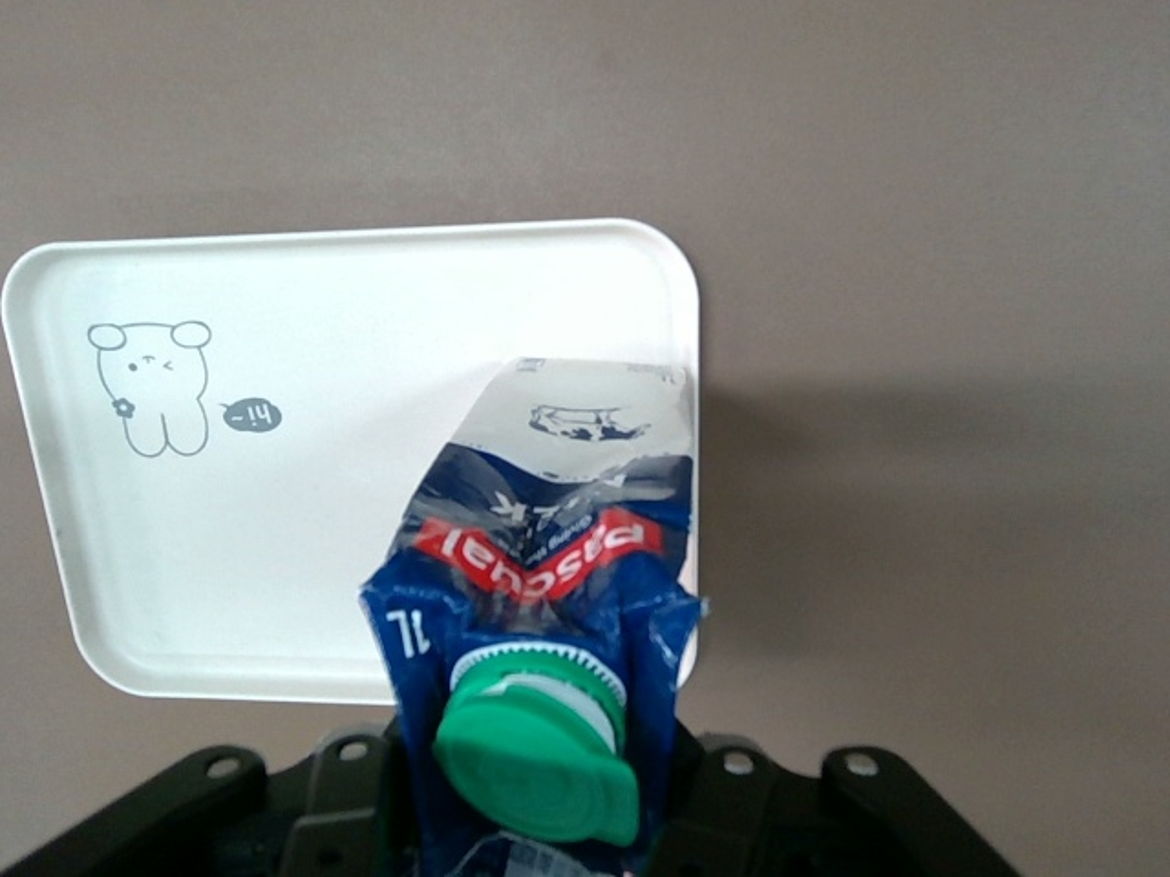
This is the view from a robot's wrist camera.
### camera to the tray near [273, 510] distance pls
~33.7cm.

### Straight-line distance, the tray near [273, 510] to the green cap near [538, 740]?
~27.5cm.

### How far is the milk near [549, 549] from where the picture was taken?
~12.9cm.

### Determine whether the green cap near [538, 740] is wider than 7cm. (yes/no)
No.

